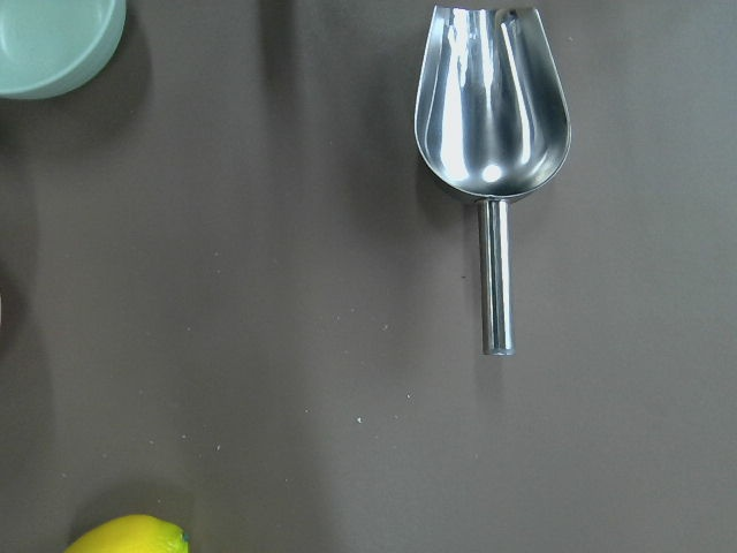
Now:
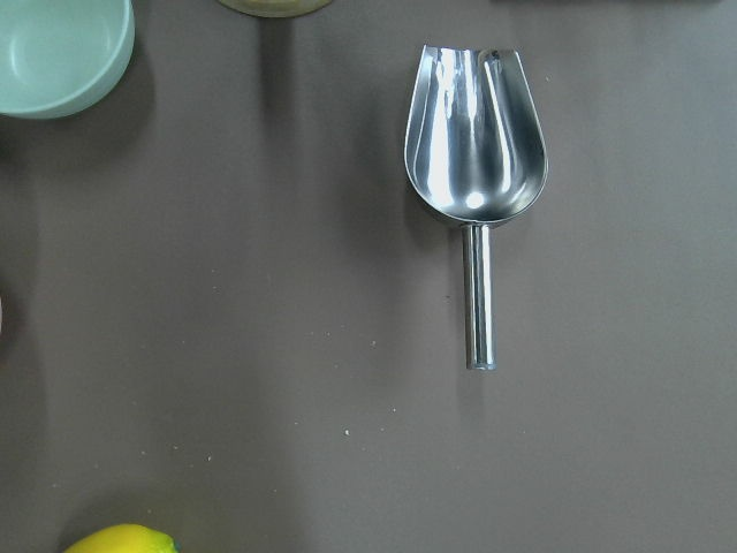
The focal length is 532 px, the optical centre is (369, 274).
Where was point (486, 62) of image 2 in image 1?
[503, 24]
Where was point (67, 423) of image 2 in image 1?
[74, 412]
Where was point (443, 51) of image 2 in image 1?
[456, 12]
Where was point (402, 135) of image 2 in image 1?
[412, 105]
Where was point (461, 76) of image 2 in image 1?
[475, 40]
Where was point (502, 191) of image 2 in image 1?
[521, 163]
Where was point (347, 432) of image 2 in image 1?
[359, 420]
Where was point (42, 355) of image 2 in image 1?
[46, 344]
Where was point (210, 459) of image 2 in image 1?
[219, 448]
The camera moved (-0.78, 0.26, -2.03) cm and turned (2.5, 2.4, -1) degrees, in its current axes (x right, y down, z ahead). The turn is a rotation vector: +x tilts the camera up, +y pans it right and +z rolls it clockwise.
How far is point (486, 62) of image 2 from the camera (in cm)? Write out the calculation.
Match in image 1: (503, 24)
Lens distortion: small
Corrected for the turn = (503, 24) rotated by (-2.5, -2.4, 1) degrees = (481, 56)
Parallax in y = 56 - 62 = -6 px, too small to triangulate
Estimated depth: about 38.5 cm
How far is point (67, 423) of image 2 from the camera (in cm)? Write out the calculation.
Match in image 1: (74, 412)
Lens distortion: small
Corrected for the turn = (74, 412) rotated by (-2.5, -2.4, 1) degrees = (38, 435)
Parallax in x = 38 - 67 = -29 px
Pixels from centre = 38 - 369 = -331 px
Depth = (focal length * move right - pixels from centre * move ahead) / parallax = (532 * (-0.78) - (-331) * (-2.03)) / (-29) = (-414.96 - 671.93) / (-29) = -1086.89 / (-29) = 37.5 cm
